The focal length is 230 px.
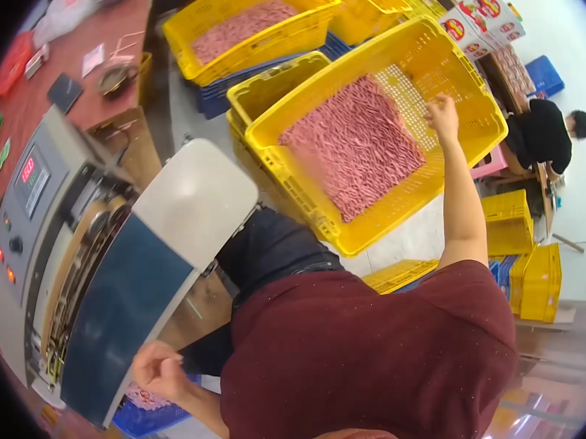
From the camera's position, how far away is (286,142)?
67.9 cm

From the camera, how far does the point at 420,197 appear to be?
0.482 meters

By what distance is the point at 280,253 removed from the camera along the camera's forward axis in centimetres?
45.2

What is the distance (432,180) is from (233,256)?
0.526 m

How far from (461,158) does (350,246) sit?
0.345 meters

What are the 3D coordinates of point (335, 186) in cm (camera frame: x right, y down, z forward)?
(13.1, -10.4, 68.9)

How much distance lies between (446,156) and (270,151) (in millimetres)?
377

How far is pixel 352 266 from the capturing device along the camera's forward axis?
1.155 meters

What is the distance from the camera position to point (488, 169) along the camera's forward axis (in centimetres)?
118.6

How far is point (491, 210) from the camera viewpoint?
3.819ft

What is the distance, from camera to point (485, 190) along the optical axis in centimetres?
185.1

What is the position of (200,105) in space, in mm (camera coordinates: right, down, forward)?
(-439, -520, 876)

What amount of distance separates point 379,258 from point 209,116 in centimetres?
113.1

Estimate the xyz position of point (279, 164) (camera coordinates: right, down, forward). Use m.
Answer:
(-0.030, -0.123, 0.497)

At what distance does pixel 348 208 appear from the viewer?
2.306ft

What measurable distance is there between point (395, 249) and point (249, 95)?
3.638 ft

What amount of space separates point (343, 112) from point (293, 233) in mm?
427

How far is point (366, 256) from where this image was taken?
1.146 metres
